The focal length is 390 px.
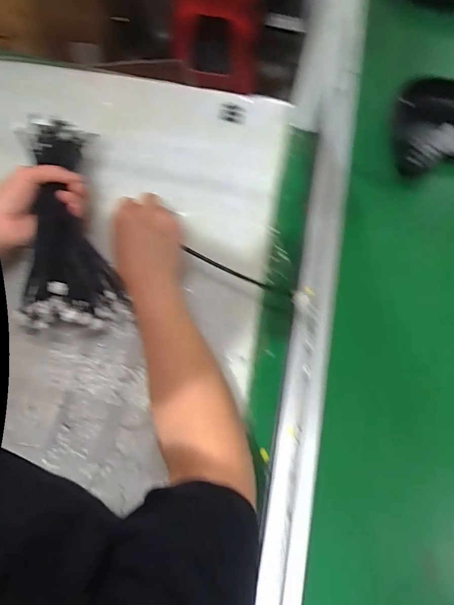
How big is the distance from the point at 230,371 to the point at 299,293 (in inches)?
4.39

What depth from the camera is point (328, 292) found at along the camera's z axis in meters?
0.542

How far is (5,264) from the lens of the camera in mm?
434

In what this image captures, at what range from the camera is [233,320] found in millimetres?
447

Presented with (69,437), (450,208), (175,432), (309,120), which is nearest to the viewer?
(175,432)

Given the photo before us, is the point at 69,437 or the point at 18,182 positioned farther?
the point at 18,182

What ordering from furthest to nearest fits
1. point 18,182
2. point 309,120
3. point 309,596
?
point 309,596
point 309,120
point 18,182

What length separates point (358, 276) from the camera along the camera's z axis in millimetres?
532

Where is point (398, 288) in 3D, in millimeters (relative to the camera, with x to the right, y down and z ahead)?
(230, -19, 526)

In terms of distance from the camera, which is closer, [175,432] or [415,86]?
[175,432]

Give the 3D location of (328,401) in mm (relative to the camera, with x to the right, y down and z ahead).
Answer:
(157, 152, 605)

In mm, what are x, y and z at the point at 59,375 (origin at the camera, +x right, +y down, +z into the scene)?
(-174, 76, 408)

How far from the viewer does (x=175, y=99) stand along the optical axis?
603mm

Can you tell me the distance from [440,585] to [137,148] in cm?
82.3

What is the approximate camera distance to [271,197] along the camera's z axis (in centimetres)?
54.4

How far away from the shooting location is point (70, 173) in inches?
17.59

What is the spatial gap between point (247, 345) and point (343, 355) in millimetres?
210

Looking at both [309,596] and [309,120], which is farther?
[309,596]

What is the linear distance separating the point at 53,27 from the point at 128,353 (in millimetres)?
1495

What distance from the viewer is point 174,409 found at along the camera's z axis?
345 millimetres

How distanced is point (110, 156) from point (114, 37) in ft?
3.738

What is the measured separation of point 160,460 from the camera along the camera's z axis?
0.371 m
